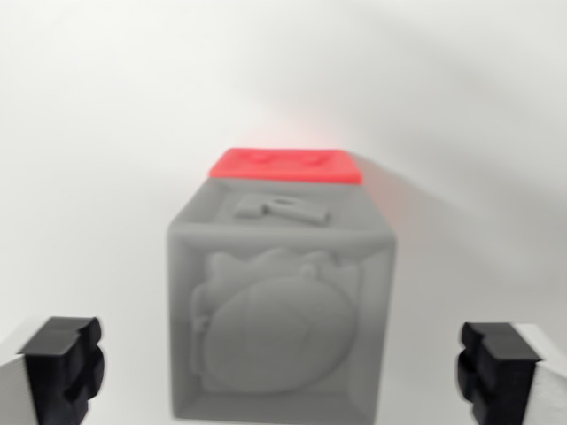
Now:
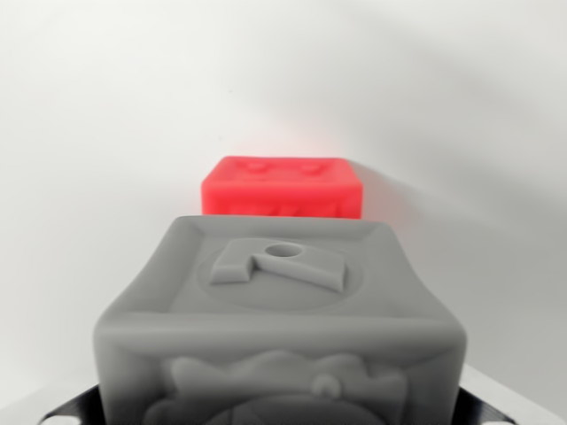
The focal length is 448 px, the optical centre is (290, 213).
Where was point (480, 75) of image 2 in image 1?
[476, 70]
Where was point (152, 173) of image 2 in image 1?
[159, 164]
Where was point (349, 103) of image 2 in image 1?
[349, 96]
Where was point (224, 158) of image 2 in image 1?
[228, 149]
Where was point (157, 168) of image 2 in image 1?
[163, 160]
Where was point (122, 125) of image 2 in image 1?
[130, 118]
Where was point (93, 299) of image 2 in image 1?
[102, 287]
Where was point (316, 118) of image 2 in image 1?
[317, 111]
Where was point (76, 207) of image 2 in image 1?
[86, 198]
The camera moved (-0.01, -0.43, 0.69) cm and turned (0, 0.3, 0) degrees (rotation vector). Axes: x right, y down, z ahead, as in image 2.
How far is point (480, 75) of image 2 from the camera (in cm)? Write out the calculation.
Match in image 1: (476, 70)
Lens distortion: small
With the camera's turn undone = (476, 70) rotated by (0, -0.3, 0) degrees = (473, 70)
Shift in x = 473 - 480 = -7 px, too small to triangulate
Estimated depth: about 18.5 cm
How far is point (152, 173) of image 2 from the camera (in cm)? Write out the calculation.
Match in image 1: (159, 164)
Lens distortion: small
With the camera's turn undone = (159, 164) rotated by (0, -0.3, 0) degrees = (156, 164)
Shift in y = 164 - 173 = -9 px, too small to triangulate
Estimated depth: about 19.6 cm
